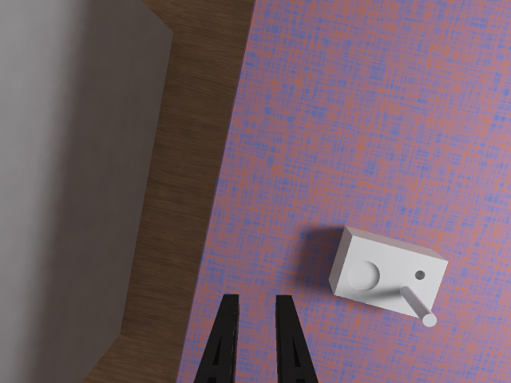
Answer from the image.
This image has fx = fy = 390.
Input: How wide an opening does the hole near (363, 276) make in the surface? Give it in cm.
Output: 3.1
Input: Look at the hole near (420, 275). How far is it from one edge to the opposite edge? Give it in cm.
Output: 1.0
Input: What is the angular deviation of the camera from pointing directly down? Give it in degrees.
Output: 9
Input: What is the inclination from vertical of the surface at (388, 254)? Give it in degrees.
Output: 90
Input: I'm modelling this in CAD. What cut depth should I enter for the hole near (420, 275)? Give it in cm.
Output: 0.7
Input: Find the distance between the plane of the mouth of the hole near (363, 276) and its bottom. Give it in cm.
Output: 0.4
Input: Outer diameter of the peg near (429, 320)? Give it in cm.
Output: 1.1
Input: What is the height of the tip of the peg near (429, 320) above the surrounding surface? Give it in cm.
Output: 6.0
